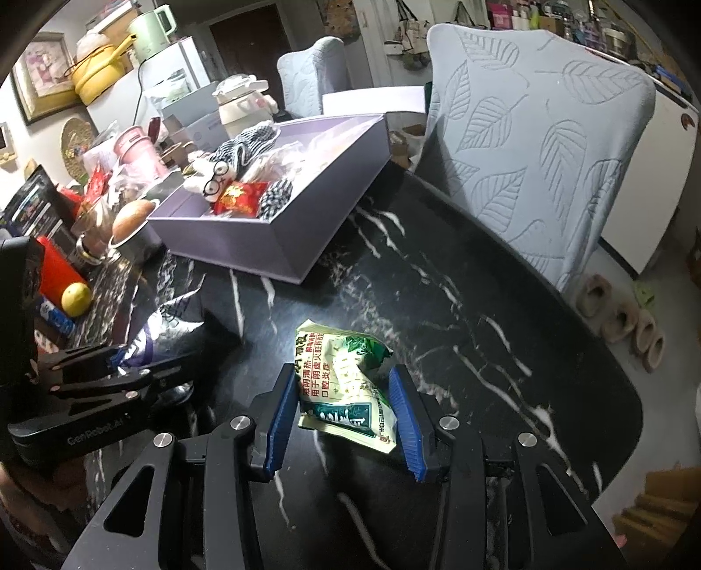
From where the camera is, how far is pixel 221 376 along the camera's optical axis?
0.167 metres

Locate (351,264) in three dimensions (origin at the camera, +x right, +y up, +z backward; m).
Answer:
(0.004, 0.026, -0.202)

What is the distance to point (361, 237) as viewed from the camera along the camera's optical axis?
0.714 ft

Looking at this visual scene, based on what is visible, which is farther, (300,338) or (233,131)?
(233,131)

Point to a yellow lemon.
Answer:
(76, 298)

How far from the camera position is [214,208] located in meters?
0.269

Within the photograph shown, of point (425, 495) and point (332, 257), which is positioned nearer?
point (425, 495)

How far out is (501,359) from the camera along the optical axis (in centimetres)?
13.3

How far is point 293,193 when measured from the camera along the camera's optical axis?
263 mm

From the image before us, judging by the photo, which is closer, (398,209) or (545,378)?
(545,378)

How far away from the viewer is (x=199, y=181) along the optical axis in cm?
26.9

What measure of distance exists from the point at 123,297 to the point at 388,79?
2058 mm

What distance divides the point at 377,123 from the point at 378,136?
0.015 meters

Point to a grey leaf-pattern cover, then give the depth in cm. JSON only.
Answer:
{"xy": [539, 163], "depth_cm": 28.7}

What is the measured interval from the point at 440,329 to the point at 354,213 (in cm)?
13.9

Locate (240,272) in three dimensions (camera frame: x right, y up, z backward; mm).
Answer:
(-94, 24, -228)

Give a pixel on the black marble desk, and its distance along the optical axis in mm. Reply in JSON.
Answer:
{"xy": [461, 315], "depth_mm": 156}

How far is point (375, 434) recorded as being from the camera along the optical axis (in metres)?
0.093

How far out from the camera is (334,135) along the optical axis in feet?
0.977

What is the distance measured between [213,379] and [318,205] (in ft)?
0.486
